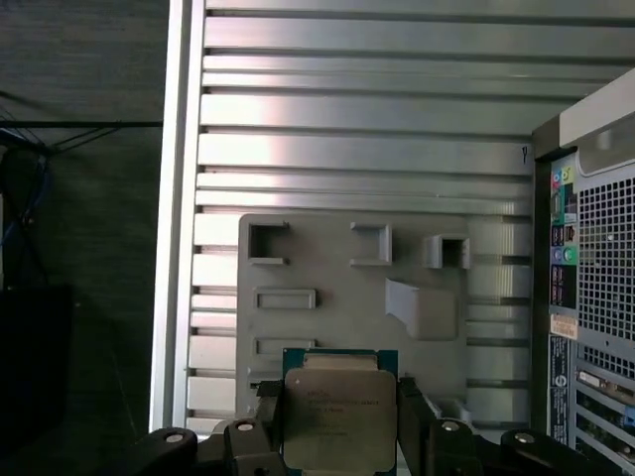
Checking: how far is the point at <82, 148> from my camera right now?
Roughly 1274mm.
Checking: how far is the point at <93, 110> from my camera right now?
Roughly 1286mm.
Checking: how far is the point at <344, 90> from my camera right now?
Roughly 391mm.
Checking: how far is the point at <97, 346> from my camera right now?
Roughly 1237mm.
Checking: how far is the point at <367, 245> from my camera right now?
Roughly 377mm.
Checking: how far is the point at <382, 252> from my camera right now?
Roughly 361mm.
